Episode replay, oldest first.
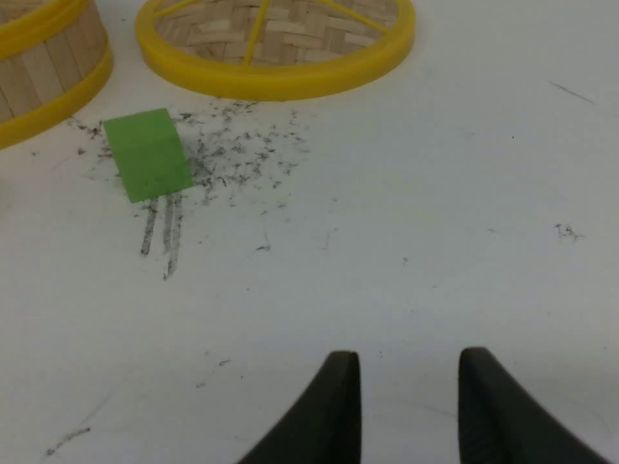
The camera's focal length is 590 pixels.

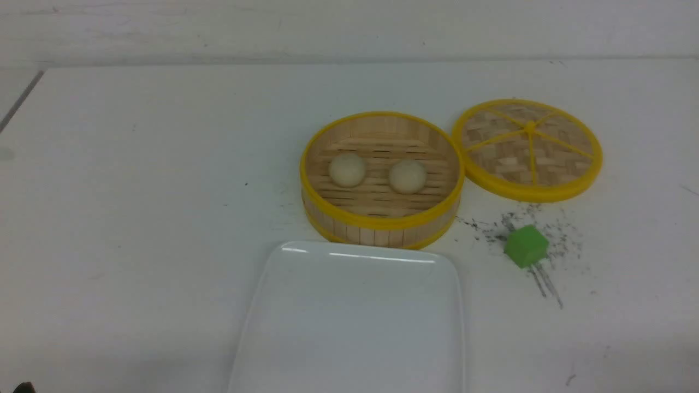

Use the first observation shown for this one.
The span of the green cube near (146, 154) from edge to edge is 1.4 inches.
